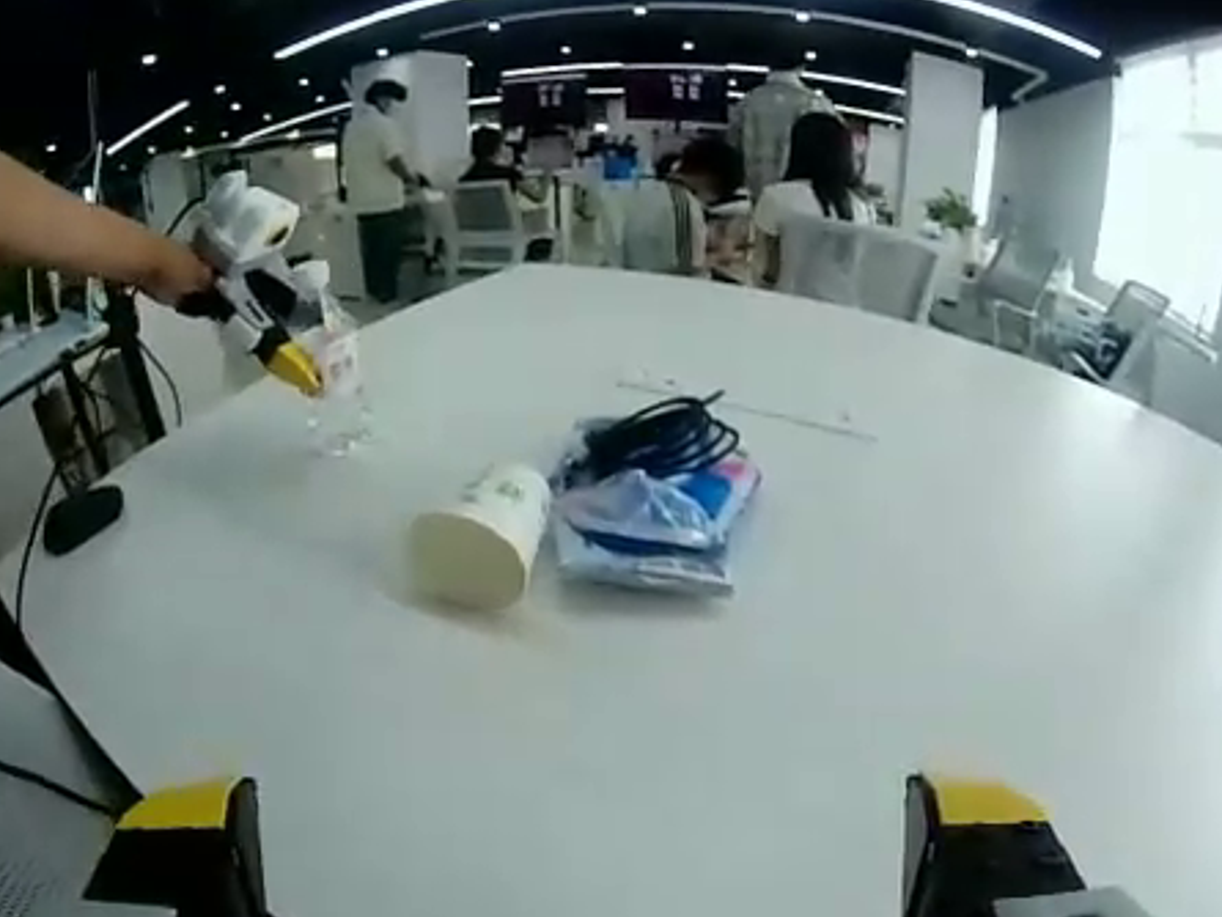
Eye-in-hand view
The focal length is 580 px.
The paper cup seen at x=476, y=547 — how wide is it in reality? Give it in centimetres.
~6.8 centimeters
